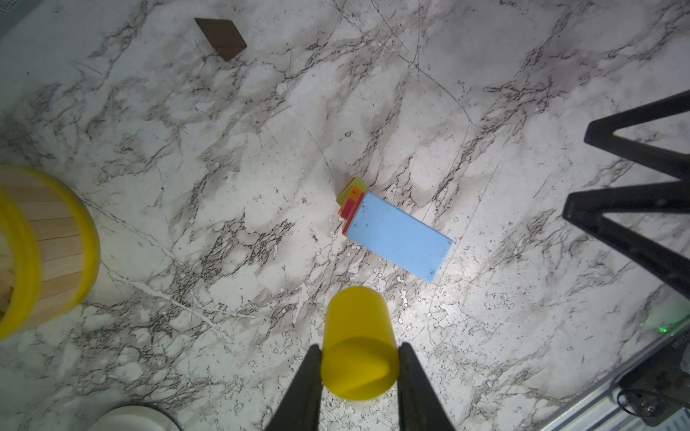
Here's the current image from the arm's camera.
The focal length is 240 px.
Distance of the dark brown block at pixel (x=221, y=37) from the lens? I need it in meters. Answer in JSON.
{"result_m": 0.236}
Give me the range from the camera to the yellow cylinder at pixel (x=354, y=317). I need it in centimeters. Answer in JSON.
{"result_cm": 9.6}
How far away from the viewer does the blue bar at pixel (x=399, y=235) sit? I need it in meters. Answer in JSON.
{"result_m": 0.144}
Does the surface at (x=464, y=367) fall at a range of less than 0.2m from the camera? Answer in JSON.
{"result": false}
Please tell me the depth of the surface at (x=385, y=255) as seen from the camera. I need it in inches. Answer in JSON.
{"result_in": 5.7}
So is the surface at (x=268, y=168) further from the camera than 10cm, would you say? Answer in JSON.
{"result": true}
